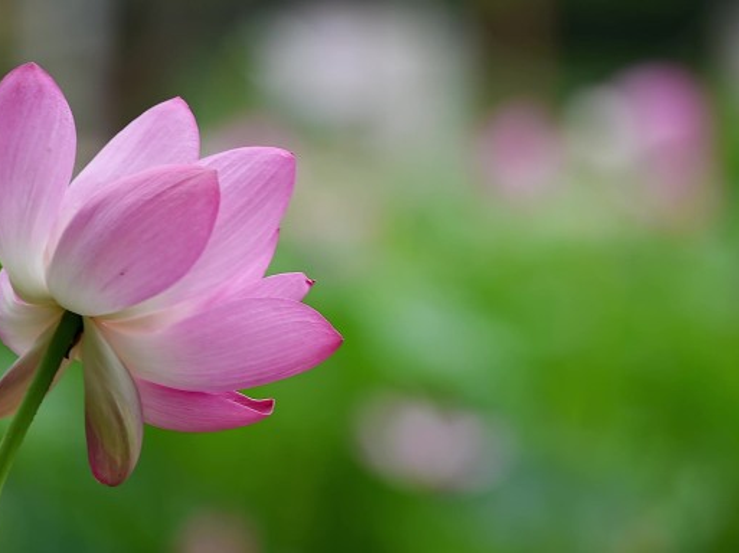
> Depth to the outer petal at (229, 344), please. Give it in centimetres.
92.3
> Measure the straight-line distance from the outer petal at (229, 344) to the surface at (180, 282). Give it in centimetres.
3.7
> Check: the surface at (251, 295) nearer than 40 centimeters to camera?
no
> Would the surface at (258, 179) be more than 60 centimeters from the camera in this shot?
yes
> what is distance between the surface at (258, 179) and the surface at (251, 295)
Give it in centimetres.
5.1
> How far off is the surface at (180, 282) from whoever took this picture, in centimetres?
93.5
